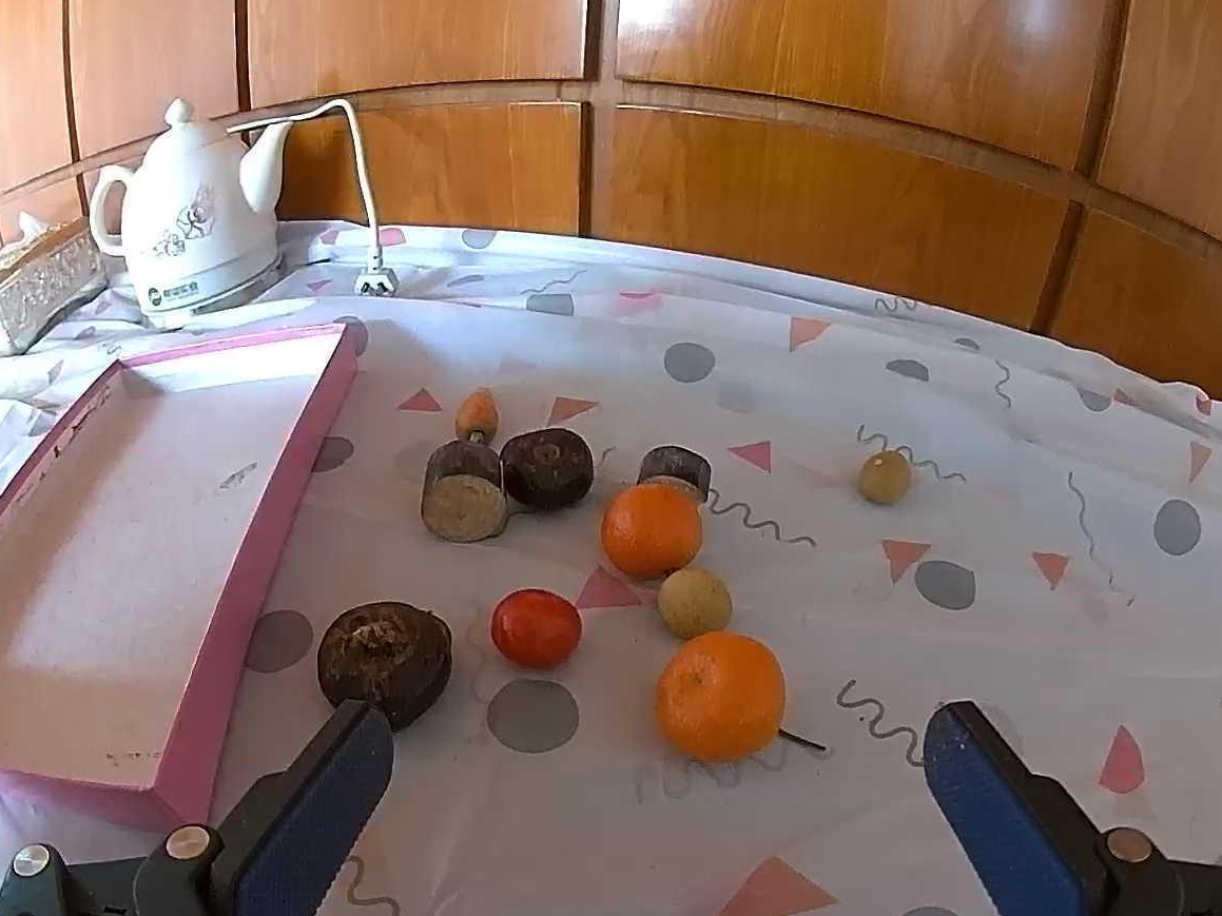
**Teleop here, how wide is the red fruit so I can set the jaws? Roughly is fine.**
0.03 m.

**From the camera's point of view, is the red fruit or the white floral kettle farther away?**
The white floral kettle.

